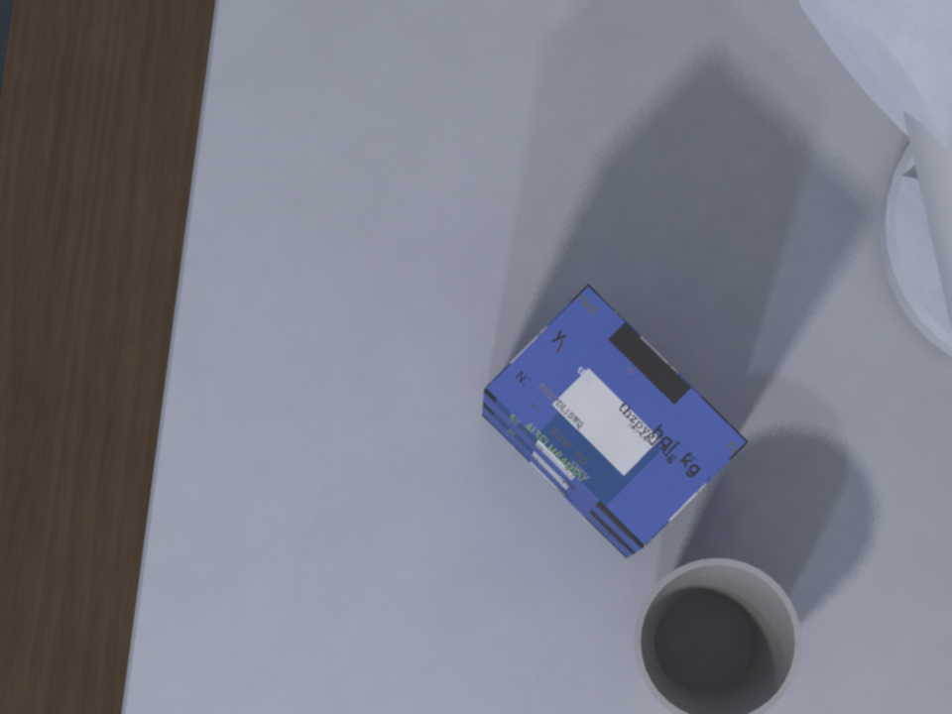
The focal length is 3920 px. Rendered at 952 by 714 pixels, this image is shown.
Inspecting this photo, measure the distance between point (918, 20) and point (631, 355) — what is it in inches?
8.65

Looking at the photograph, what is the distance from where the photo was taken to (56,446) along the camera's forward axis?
254.8 centimetres

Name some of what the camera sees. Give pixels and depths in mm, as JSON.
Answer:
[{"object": "cup", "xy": [717, 640], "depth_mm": 1825}]

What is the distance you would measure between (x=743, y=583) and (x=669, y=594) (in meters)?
0.036

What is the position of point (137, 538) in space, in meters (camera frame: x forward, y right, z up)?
(2.543, -0.220, -0.118)

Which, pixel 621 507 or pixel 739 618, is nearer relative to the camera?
pixel 621 507

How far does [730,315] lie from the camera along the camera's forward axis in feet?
6.038

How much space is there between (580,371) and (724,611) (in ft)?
0.717

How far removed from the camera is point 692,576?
68.91 inches

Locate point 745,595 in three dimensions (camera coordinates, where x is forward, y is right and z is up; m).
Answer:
(1.784, 0.123, -0.109)

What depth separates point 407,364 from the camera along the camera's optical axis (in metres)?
1.838

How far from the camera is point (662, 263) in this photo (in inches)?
72.53

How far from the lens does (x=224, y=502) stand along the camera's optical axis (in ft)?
6.014

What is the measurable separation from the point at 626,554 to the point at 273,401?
0.596 ft

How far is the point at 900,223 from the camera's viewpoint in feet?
5.935

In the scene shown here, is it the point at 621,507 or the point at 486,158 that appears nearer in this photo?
the point at 621,507

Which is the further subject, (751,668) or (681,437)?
(751,668)

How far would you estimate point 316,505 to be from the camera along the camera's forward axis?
6.014 ft
